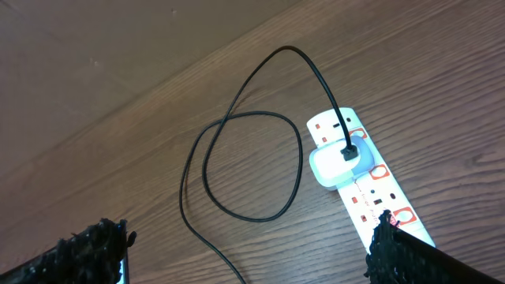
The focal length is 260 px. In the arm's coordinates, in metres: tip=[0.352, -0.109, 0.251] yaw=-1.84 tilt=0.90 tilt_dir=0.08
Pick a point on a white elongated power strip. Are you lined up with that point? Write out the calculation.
White elongated power strip: at (371, 196)
Where the gripper would land if it went straight down: (332, 244)
Gap right in the image ≈ 0.052 m
Gap up in the image ≈ 0.053 m
Image right, in the arm's axes = (cos(yaw), sin(yaw)) = (cos(-1.84), sin(-1.84)) = (-0.266, -0.964)
Image up, in the arm's axes = (-sin(yaw), cos(yaw)) = (0.964, -0.266)
Move = gap right × image right + gap up × image up = 0.052 × (-0.266, -0.964) + 0.053 × (0.964, -0.266) = (0.037, -0.064) m
Goal = tip + move = (0.352, -0.109) + (0.037, -0.064) = (0.389, -0.173) m
Distance to move = √(0.037² + (-0.064)²) = 0.074 m
Lined up (within 0.02 m)? 0.074 ≥ 0.02, so no
